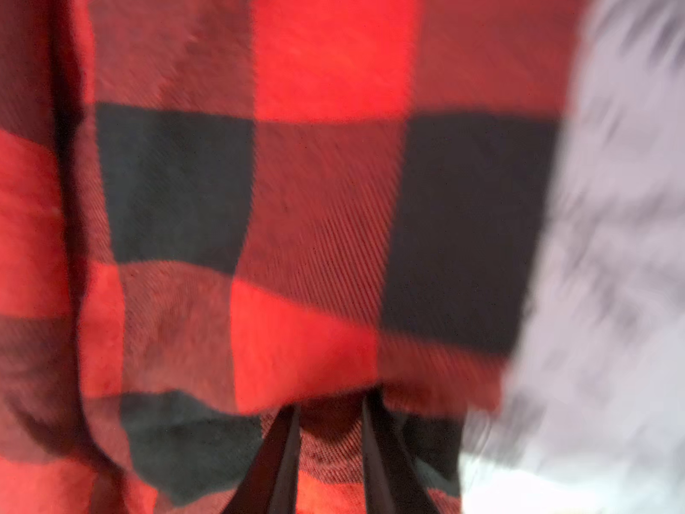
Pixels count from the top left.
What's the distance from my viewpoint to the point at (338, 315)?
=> 0.086 m
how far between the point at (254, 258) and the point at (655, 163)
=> 0.102 m
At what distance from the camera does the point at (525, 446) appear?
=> 0.090 m
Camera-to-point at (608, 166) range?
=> 0.073 m
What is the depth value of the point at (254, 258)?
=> 0.086 m
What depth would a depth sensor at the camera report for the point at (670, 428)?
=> 0.078 m
